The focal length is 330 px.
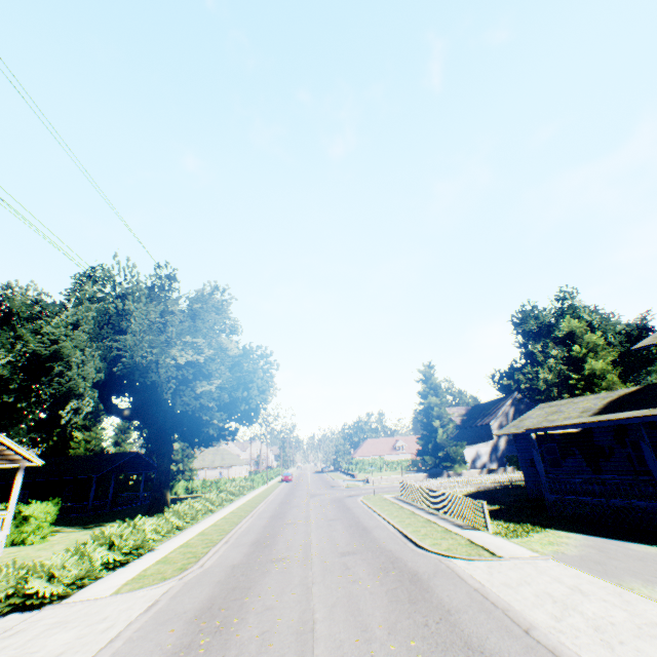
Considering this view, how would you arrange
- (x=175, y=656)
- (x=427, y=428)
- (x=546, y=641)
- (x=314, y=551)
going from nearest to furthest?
(x=546, y=641)
(x=175, y=656)
(x=314, y=551)
(x=427, y=428)

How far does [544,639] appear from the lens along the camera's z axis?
6453mm

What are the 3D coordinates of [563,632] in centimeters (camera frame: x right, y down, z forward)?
(470, 610, 659)

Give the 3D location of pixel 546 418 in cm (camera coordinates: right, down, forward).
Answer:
(1545, 636, 2327)

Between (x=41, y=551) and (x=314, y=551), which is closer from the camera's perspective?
(x=314, y=551)

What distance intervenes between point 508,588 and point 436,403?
39397 mm

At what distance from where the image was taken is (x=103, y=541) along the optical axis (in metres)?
13.4

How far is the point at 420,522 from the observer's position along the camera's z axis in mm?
17594

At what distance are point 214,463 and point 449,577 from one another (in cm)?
7497

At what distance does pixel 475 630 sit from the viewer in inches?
273

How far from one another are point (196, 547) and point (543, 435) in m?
22.3

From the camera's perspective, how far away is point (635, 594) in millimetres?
8039

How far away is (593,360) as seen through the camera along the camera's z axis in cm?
3334

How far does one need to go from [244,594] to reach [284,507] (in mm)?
19151

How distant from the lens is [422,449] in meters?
46.0

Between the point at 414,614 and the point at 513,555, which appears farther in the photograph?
the point at 513,555

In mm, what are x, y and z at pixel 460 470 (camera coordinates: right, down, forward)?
(17204, 18543, 42844)

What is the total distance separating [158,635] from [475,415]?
59.7 m

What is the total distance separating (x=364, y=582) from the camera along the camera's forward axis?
10.0 metres

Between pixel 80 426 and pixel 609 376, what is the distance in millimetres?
70228

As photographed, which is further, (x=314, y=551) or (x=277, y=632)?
(x=314, y=551)

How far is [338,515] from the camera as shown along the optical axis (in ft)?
71.6

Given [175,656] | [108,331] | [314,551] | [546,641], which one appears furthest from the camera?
[108,331]
